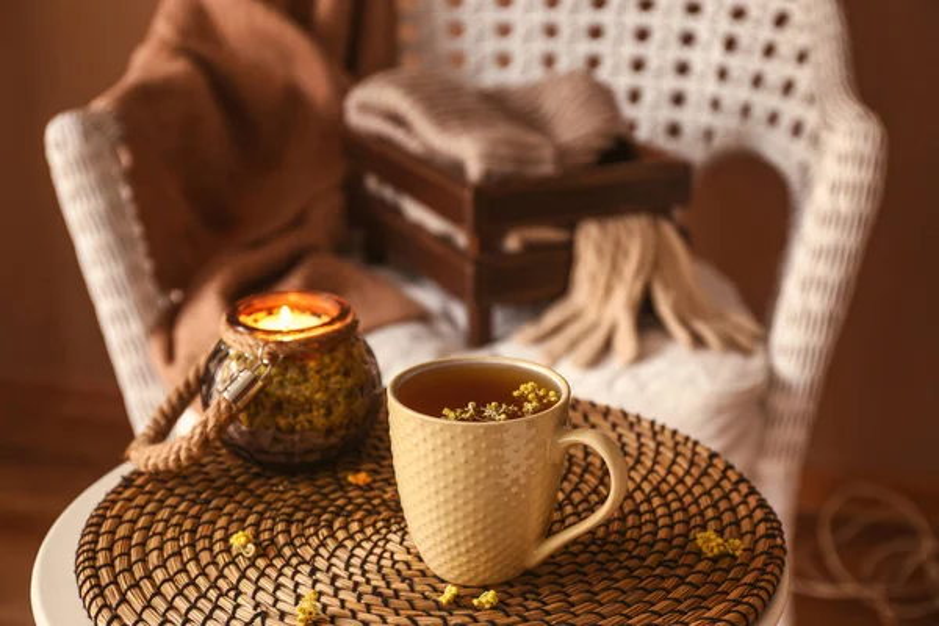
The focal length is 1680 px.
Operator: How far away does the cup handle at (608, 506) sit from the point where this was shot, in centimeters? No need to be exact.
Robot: The cup handle at (608, 506) sits about 90 centimeters away.
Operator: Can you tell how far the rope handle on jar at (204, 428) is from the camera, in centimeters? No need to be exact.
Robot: That's 99 centimeters.
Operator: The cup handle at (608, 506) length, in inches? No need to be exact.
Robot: I'd put the cup handle at (608, 506) at 3 inches.
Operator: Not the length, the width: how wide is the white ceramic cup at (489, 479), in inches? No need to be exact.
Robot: Approximately 5 inches.
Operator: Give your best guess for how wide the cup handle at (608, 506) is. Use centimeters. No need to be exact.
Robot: Around 5 centimeters across.
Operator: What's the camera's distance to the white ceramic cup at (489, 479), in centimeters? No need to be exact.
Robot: Somewhere near 90 centimeters.
